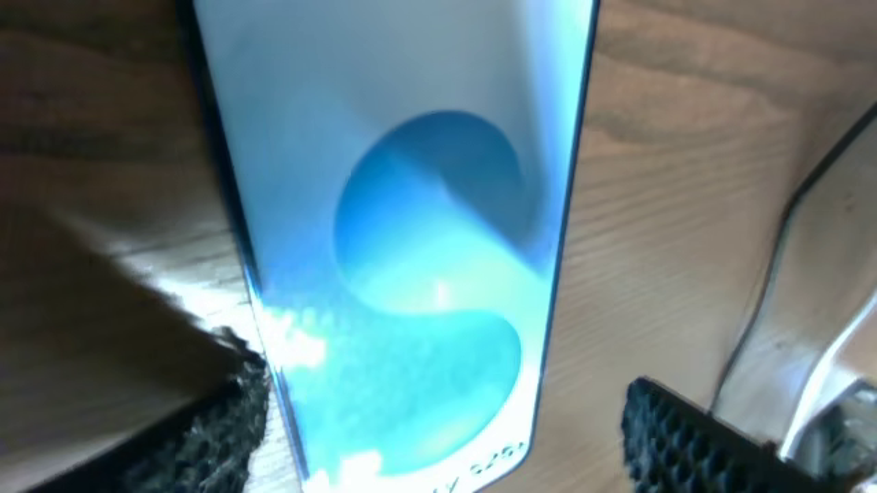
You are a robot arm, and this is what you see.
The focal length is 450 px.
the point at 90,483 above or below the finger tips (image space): below
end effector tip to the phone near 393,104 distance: 6 cm
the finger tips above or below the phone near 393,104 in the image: below
